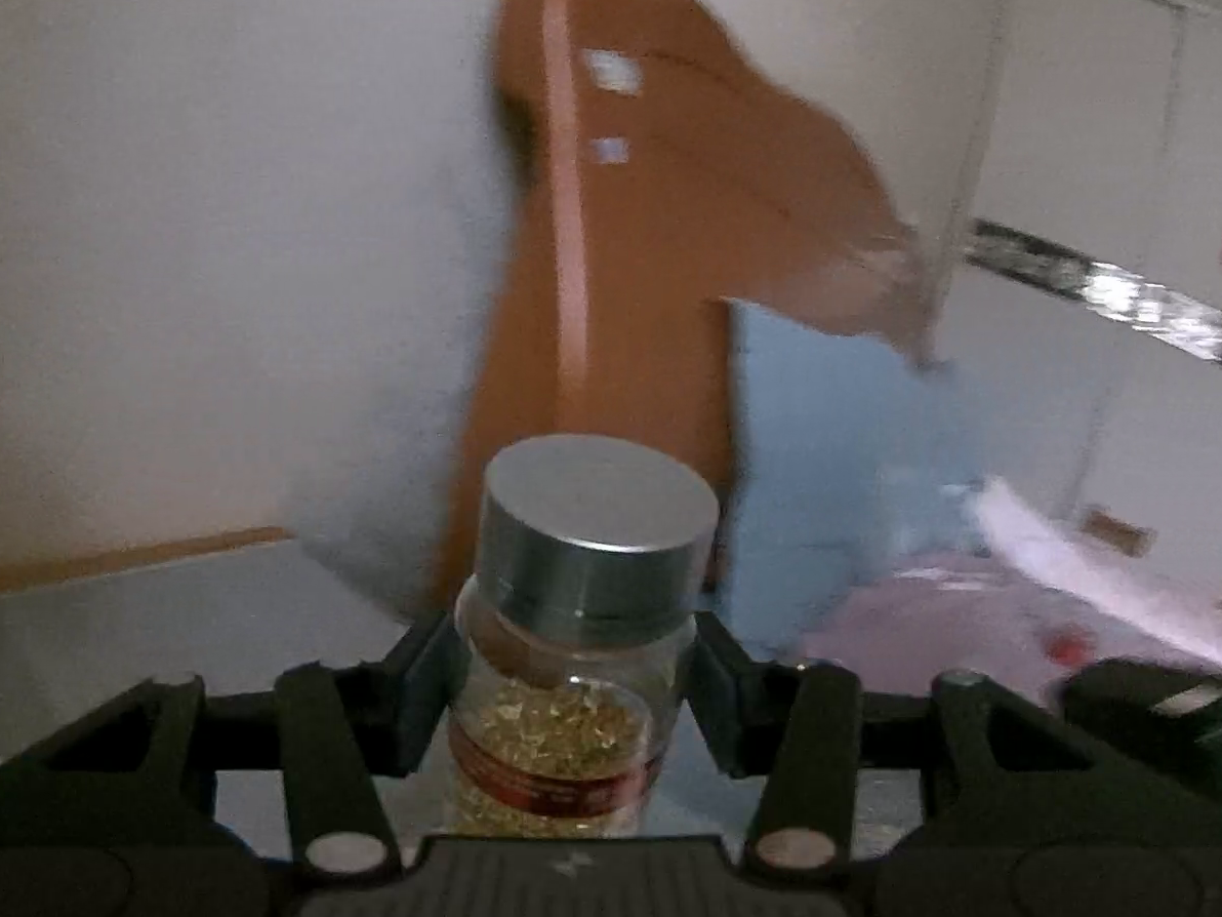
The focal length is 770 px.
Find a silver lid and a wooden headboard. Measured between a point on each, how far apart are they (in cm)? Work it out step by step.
Silver lid: pixel (593, 545), depth ~ 10.9 cm
Wooden headboard: pixel (684, 189), depth ~ 66.1 cm
Difference in the image plane ~ 26.6 cm
Depth difference = 66.1 - 10.9 = 55.2 cm
Total distance = sqrt(difference in the image plane**2 + depth difference**2) = sqrt(26.6**2 + 55.2**2) = 61.3 cm
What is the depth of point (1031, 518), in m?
1.261
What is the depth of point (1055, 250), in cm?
233.2
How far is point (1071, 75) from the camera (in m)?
2.164
